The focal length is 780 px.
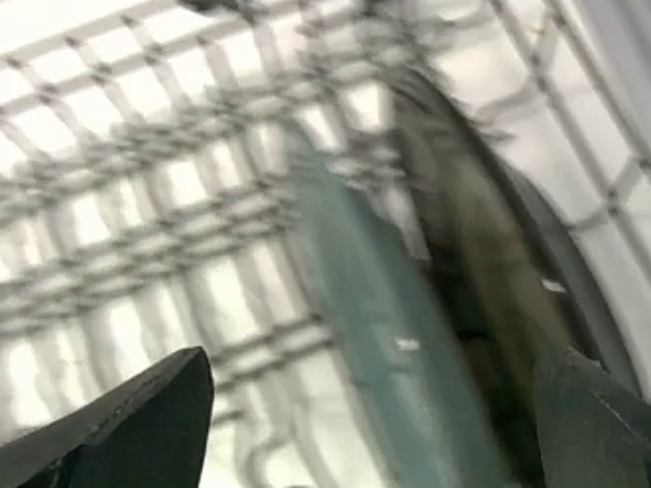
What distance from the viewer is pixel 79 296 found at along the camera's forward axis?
17.19 inches

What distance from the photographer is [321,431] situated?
397 millimetres

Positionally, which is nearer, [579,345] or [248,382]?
[579,345]

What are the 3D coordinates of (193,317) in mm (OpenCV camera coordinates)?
(-70, 40, 425)

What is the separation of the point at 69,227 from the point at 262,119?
125mm

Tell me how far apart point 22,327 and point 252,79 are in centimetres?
19.1

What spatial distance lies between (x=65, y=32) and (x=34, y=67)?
29 millimetres

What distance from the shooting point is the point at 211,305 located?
0.427 meters

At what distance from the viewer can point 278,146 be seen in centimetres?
45.5

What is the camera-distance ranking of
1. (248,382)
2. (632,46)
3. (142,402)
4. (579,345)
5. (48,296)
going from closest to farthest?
(142,402)
(579,345)
(248,382)
(48,296)
(632,46)

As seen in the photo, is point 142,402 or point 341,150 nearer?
point 142,402

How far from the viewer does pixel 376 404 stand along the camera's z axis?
387 millimetres

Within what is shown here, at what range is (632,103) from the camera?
45.5cm

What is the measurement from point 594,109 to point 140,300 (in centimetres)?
28.0

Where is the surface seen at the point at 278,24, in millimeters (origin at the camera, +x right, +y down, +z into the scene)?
(-28, -133, 480)

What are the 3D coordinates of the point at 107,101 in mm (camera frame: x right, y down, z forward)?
(-129, -85, 479)

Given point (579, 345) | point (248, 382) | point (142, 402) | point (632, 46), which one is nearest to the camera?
point (142, 402)

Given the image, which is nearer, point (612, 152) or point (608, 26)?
point (612, 152)

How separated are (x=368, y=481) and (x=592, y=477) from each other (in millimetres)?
296

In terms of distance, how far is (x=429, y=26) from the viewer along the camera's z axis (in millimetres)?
470

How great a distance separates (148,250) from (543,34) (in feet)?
0.870

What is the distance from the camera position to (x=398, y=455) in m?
0.376

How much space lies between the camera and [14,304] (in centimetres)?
43.9
